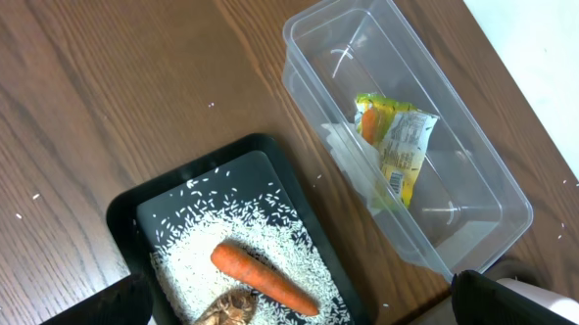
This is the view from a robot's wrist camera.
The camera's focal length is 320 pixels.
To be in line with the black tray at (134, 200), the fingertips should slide 17.7 cm left.
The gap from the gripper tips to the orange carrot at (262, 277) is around 25.8 cm.
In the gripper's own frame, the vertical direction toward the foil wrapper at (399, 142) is down.
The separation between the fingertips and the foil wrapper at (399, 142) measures 32.4 cm.
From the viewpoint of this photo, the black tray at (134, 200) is 33.4 cm away.
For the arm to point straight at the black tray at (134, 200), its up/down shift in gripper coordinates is 9.7 cm down.
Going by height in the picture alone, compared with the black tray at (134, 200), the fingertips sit lower.
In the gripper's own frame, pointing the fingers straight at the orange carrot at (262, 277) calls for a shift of 4.3 cm left and 17.3 cm down.
